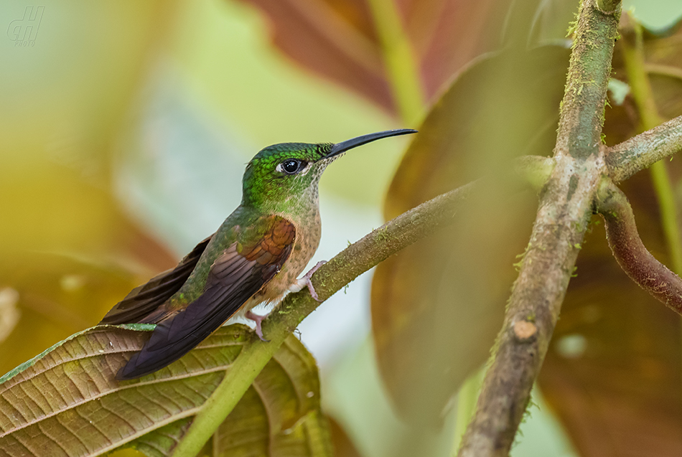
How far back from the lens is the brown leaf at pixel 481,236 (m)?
approx. 0.277 metres

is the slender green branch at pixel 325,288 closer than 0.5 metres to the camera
yes

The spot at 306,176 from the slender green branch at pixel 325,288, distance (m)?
approx. 0.092 metres

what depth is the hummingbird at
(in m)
approx. 0.268 metres

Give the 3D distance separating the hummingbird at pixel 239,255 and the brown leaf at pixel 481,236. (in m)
approx. 0.071 metres

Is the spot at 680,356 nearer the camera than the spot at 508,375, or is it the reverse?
the spot at 508,375

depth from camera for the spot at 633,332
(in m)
approx. 0.309 metres

